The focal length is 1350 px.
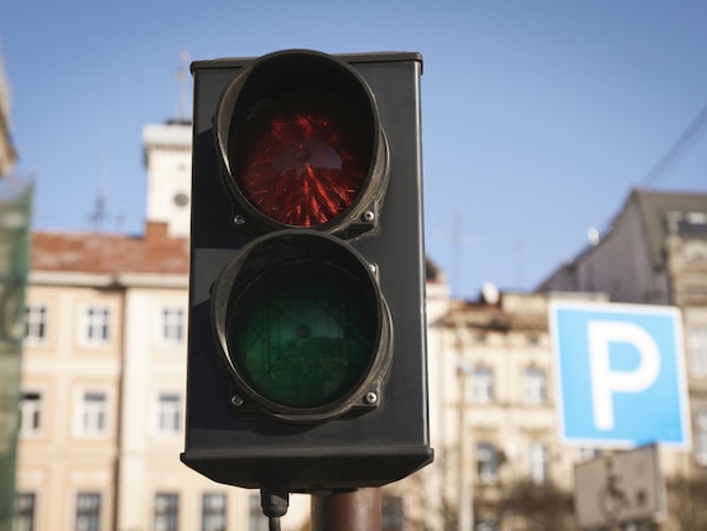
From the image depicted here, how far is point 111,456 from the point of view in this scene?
44070mm

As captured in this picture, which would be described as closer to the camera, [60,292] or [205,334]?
[205,334]

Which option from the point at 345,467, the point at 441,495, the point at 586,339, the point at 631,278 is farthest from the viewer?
the point at 631,278

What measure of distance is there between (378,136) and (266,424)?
1.89 feet

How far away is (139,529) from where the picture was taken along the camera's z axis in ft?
140

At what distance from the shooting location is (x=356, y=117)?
8.77 ft

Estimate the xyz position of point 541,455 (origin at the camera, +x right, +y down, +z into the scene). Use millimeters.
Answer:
(6455, 6520, 46588)

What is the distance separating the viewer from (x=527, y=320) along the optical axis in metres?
47.7

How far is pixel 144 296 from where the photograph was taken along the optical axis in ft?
150

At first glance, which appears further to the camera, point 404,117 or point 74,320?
point 74,320

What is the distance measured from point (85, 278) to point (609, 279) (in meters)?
21.2

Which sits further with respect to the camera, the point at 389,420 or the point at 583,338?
the point at 583,338

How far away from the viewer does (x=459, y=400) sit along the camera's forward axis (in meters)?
47.1

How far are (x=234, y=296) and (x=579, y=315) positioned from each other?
660 cm

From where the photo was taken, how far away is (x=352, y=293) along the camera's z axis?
253cm

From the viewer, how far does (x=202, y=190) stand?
8.64ft

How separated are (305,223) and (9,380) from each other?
2705 cm

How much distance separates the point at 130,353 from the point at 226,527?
6595mm

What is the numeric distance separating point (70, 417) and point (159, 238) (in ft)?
26.0

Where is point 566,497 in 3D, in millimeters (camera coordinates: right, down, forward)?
(7084, 7697, 45025)

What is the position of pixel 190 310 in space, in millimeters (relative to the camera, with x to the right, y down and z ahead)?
(-303, 82, 2508)

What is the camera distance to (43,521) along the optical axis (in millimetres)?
42947

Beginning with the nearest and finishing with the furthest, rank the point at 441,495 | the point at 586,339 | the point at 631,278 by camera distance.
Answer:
the point at 586,339, the point at 441,495, the point at 631,278
